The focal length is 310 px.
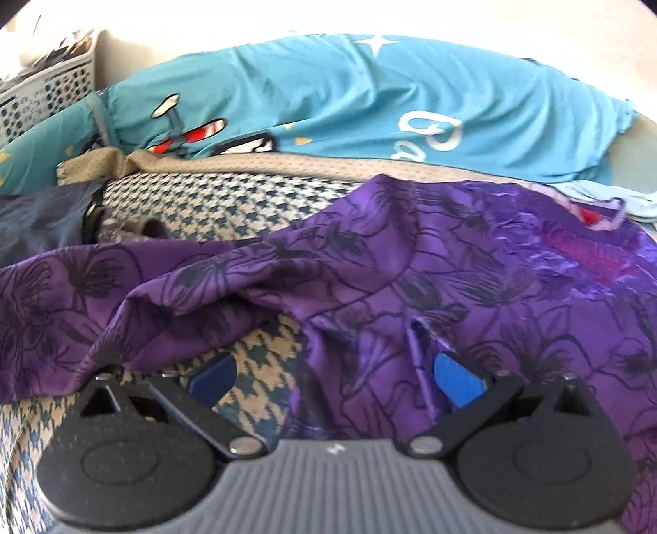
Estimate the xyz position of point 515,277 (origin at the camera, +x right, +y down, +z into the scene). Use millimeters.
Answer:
(135, -5, 203)

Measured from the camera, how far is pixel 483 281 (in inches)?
7.90

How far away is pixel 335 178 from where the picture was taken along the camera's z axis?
1.136 ft

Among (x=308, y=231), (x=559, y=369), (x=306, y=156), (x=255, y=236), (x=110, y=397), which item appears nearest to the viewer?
(x=110, y=397)

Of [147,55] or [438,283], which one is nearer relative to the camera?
[438,283]

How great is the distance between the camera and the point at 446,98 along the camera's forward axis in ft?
0.942

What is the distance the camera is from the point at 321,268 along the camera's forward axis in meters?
0.193

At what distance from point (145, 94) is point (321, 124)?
1.086ft

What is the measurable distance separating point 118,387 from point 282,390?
11.3 cm

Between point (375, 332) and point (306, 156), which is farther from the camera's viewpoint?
point (306, 156)

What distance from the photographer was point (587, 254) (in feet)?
0.730

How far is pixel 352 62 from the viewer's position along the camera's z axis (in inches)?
11.47

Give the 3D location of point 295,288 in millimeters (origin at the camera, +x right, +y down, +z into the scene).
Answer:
(-25, 3, 190)

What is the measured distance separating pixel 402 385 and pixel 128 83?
0.619m

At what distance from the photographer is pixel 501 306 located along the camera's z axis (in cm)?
18.7

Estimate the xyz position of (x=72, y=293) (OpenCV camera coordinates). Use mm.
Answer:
(-182, 6, 153)

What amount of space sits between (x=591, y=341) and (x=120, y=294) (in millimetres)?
335

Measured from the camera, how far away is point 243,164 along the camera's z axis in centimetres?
35.9

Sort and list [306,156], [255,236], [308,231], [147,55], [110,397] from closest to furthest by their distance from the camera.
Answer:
[110,397] → [308,231] → [255,236] → [306,156] → [147,55]

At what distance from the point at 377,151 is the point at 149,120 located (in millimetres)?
388

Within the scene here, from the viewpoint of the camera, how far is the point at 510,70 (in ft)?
0.819

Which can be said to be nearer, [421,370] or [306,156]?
[421,370]

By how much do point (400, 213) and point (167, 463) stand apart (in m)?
0.239
